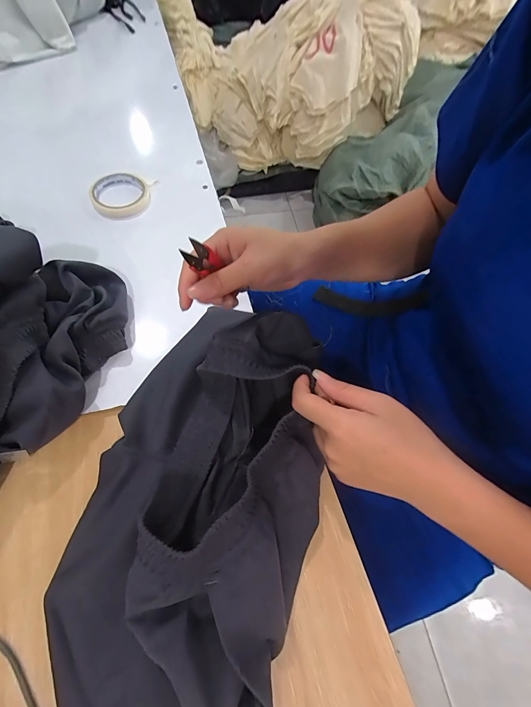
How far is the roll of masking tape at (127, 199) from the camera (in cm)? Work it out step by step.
Endpoints: (89, 195), (151, 195)
Physical size: about 9.8 cm
Apparent size = 151 - 89 = 62 px
Focal length: about 310 px
Distance = focal length * physical size / apparent size = 310 * 9.8 / 62 = 49.0 cm
